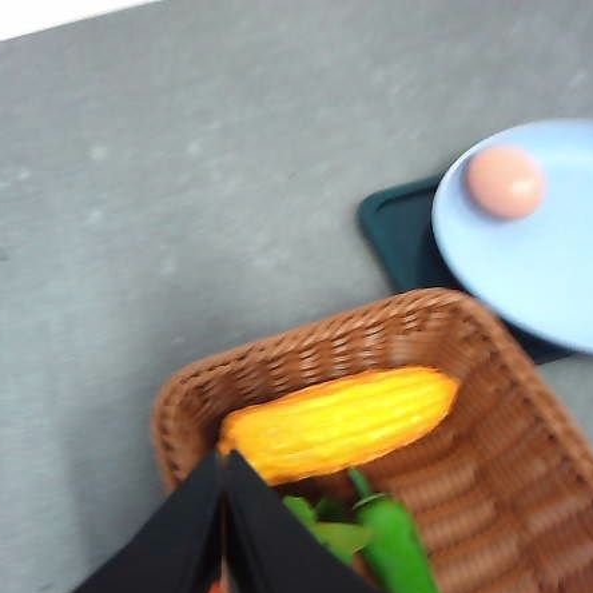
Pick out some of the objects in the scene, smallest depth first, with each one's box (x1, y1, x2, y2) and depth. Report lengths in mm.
1. yellow toy corn: [218, 366, 458, 485], 318 mm
2. dark green tray: [358, 175, 570, 363], 465 mm

